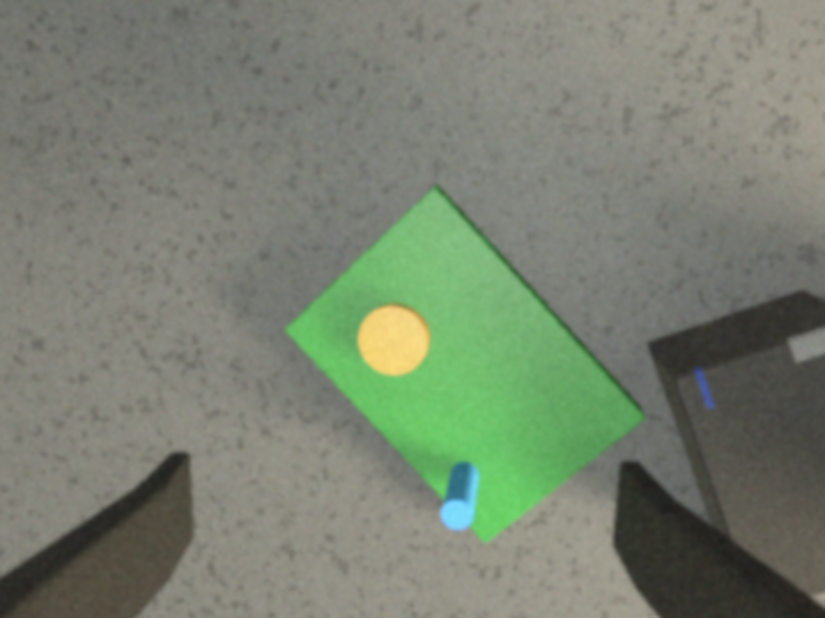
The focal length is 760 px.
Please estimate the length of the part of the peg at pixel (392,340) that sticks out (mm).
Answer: 6
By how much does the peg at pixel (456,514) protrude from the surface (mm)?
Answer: 30
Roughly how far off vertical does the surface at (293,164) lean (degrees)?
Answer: 90
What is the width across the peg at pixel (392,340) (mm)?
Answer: 22
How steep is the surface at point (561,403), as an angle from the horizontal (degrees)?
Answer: 0
